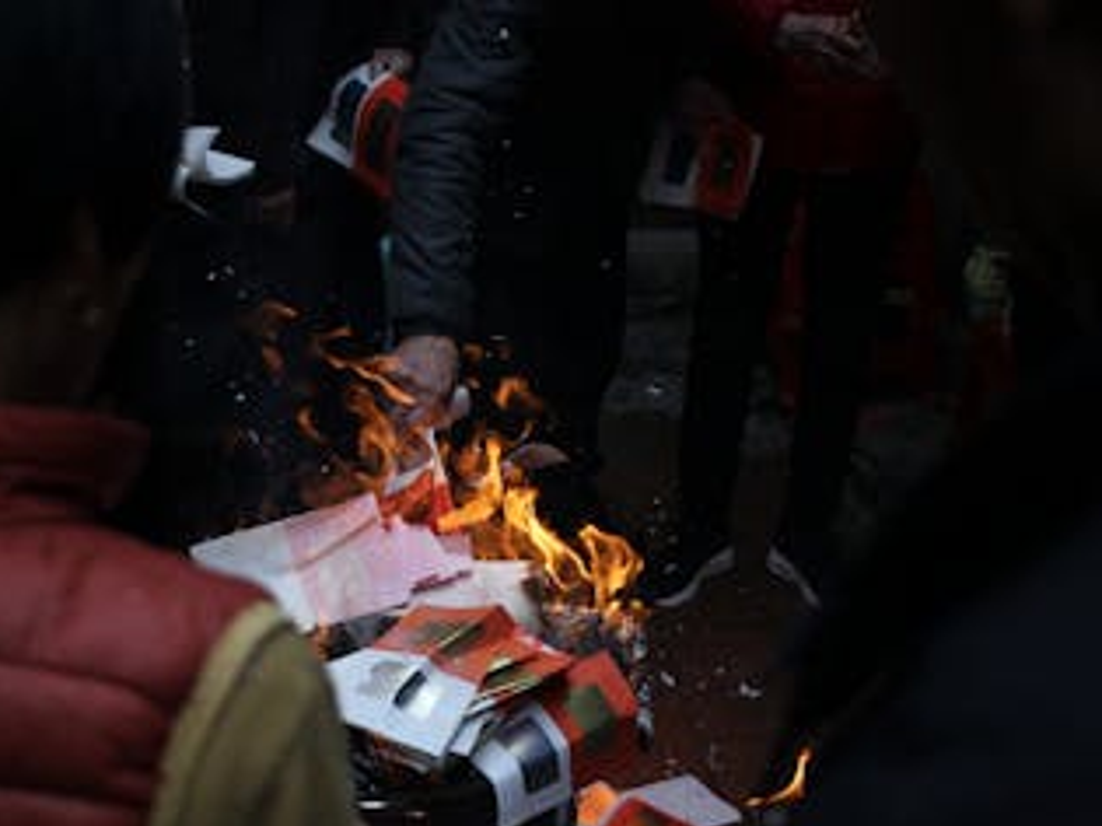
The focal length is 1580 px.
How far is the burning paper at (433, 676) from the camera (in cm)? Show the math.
Endpoints: (354, 731), (507, 610)
Real size: about 29.5 cm
Size in the image = sqrt((507 - 354)^2 + (731 - 610)^2) = 195 px
Distance from the camera = focal length * real size / size in the image = 1580 * 29.5 / 195 = 239.0 cm
